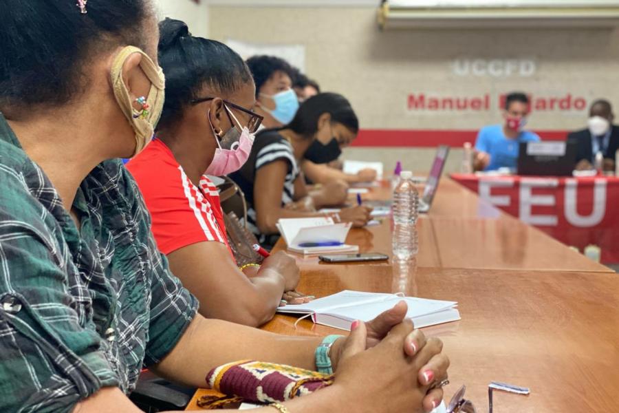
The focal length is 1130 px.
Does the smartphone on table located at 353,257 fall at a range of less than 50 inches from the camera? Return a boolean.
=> false
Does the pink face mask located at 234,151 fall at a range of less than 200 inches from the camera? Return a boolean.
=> true
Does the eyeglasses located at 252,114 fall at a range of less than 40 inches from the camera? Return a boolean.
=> false
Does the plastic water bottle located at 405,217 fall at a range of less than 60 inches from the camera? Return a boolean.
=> false
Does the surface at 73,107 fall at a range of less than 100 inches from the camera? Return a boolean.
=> true
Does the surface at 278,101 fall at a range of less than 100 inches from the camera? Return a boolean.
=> false
